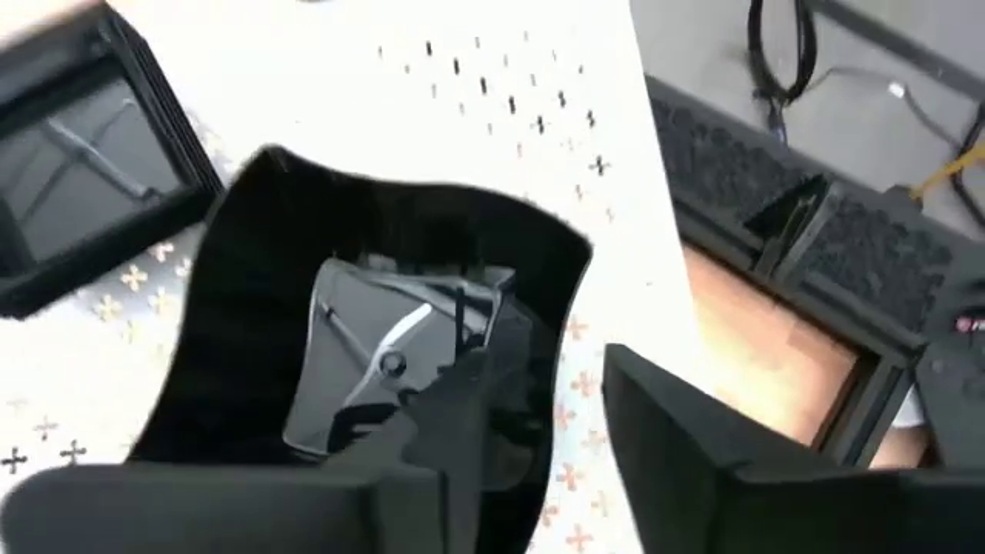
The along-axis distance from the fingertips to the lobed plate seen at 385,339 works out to 2.5 cm.
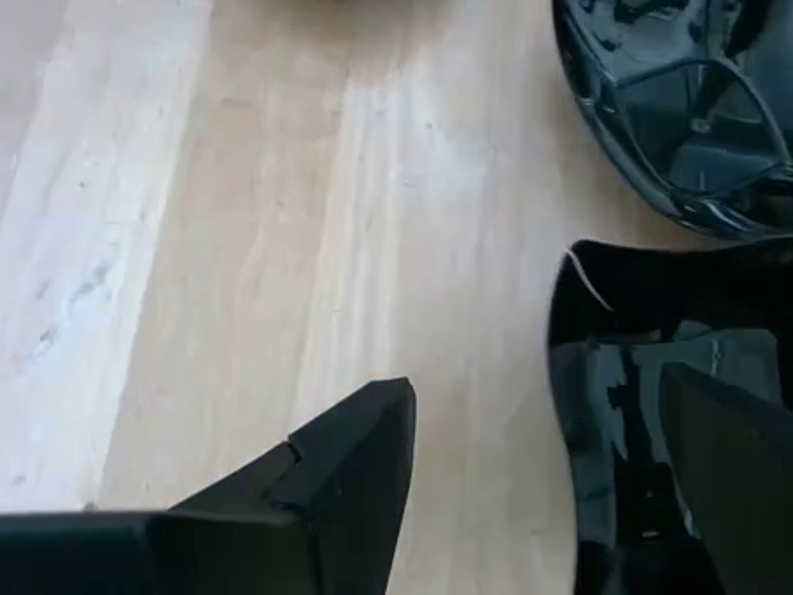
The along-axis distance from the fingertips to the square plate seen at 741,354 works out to 4.3 cm.
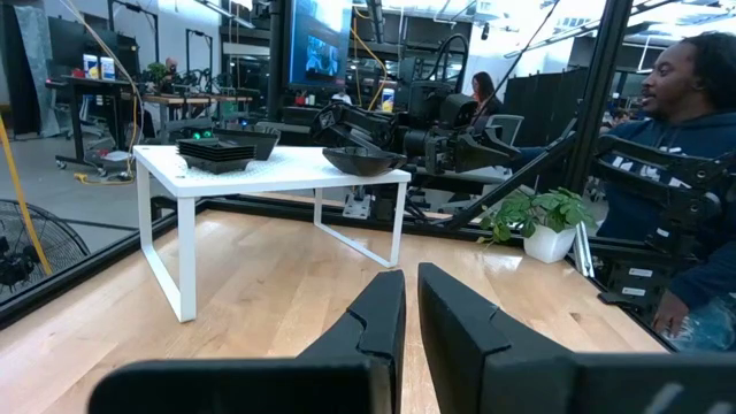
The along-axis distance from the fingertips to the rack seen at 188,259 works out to 24.1 cm.
